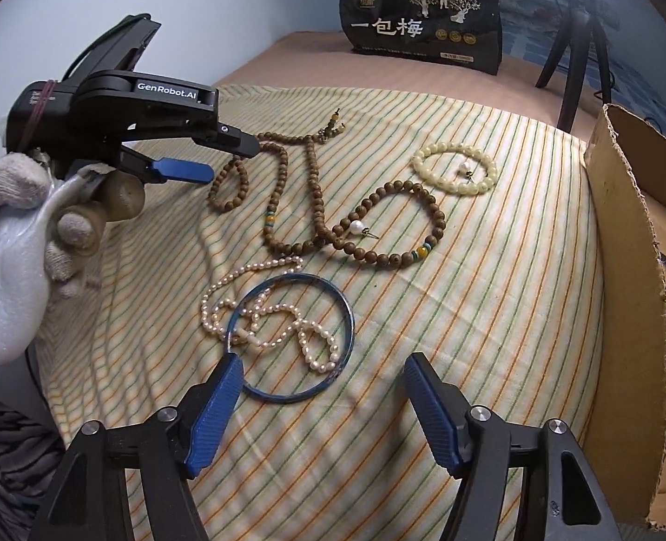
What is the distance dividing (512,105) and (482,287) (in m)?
0.235

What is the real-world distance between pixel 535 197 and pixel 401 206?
9.7cm

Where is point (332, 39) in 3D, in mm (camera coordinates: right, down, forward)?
(3, -448, 422)

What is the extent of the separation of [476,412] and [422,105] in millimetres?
259

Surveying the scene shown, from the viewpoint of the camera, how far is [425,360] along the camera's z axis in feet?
0.342

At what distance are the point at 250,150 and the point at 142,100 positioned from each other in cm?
9.7

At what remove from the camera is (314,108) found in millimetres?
260

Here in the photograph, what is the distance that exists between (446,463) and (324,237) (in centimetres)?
12.8

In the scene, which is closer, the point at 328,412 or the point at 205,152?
the point at 328,412

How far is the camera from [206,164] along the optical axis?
22.9cm

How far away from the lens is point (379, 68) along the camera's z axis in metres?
0.306

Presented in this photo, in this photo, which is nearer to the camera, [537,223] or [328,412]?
[328,412]

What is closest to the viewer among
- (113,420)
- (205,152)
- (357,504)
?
(357,504)

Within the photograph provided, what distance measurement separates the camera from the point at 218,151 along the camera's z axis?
9.96 inches

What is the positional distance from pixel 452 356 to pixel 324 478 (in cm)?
8.0

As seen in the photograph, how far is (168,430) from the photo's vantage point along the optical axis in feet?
0.199

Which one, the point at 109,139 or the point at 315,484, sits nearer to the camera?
the point at 315,484

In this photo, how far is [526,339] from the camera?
0.112 meters

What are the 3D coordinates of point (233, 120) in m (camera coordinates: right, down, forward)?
(-0.114, -0.175, 0.285)

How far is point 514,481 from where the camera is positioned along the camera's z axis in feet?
0.263

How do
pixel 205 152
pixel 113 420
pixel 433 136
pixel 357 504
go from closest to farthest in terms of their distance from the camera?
pixel 357 504, pixel 113 420, pixel 433 136, pixel 205 152

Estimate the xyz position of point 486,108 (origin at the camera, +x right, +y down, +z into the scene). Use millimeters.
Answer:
(148, -157, 214)

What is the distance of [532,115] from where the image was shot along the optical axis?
0.209 m
